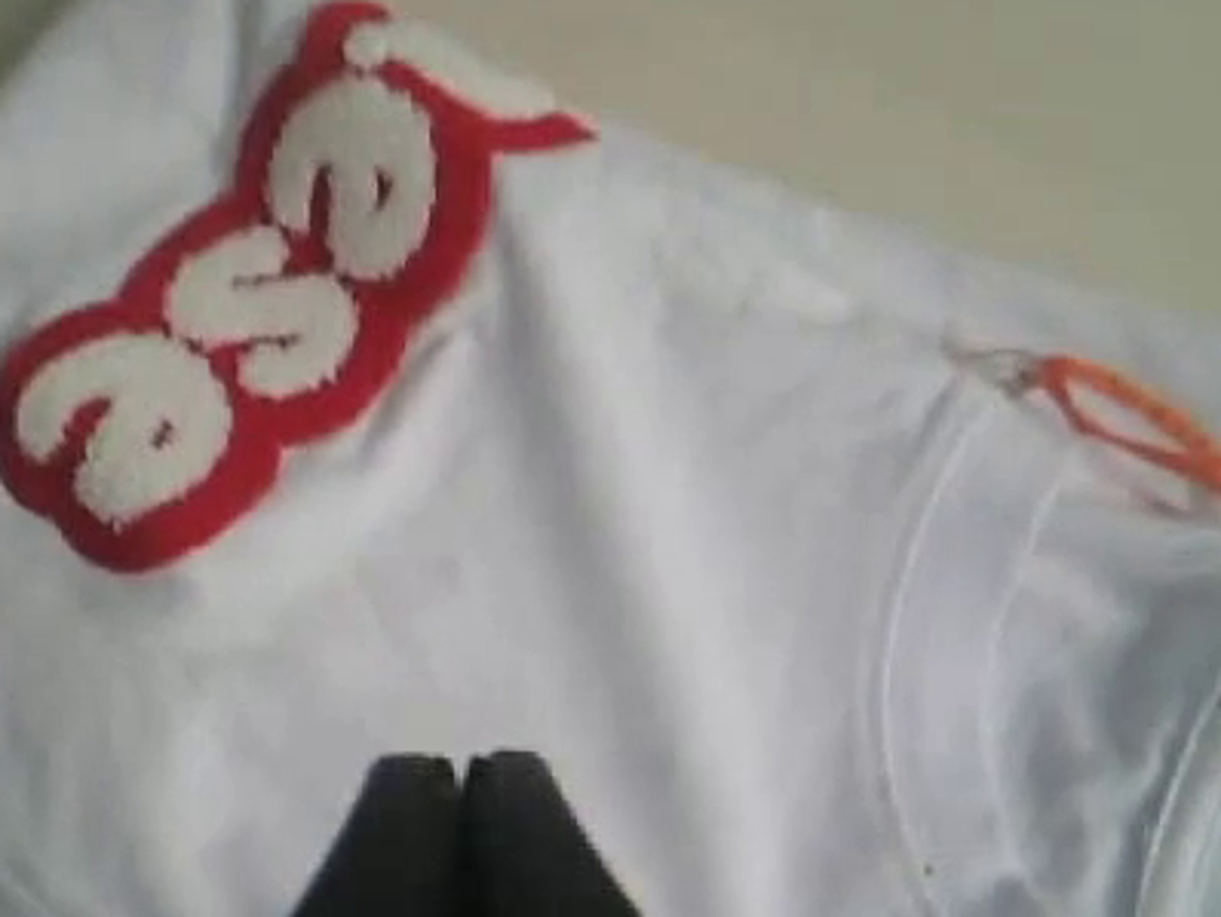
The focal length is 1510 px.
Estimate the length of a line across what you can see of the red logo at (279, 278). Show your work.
Actual span ≈ 14.6 cm
Opposite edges: (59, 524), (477, 59)
Apparent span = sqrt((477 - 59)^2 + (524 - 59)^2) = 625 px
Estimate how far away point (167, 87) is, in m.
0.367
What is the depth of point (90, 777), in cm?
29.7
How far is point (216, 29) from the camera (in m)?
0.375
